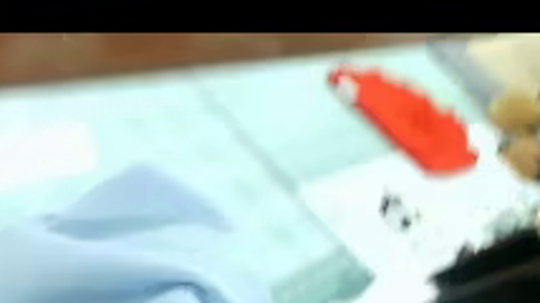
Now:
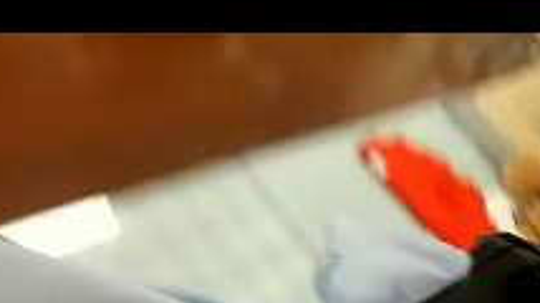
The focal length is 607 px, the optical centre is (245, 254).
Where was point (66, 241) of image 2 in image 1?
out of view
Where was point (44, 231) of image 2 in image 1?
out of view
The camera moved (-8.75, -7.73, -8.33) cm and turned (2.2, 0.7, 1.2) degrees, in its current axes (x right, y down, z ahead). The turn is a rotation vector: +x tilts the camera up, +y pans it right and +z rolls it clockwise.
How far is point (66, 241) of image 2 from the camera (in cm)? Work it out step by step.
In image 1: out of view, so can't triangulate
Estimated depth ≈ 71.1 cm
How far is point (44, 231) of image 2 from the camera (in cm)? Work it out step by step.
In image 1: out of view, so can't triangulate
Estimated depth ≈ 70.5 cm
